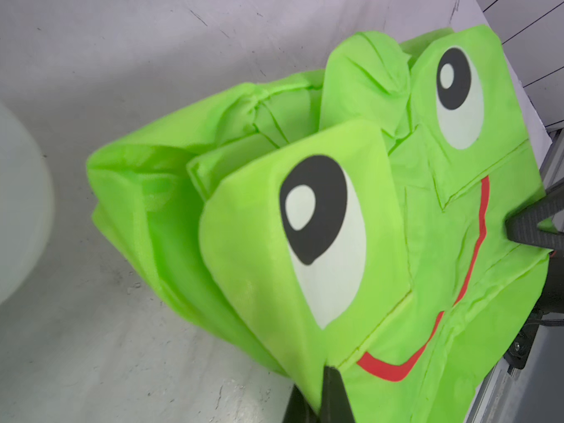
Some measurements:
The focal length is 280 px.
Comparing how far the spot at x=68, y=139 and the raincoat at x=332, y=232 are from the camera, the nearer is the raincoat at x=332, y=232.
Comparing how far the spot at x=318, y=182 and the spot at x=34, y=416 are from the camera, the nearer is the spot at x=318, y=182.
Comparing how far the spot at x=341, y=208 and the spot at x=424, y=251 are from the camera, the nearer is the spot at x=341, y=208.
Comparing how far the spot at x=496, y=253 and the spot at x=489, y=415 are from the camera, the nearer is the spot at x=496, y=253.
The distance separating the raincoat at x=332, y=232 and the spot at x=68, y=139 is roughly 17.3cm.
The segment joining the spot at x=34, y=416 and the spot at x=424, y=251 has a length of 22.0cm.
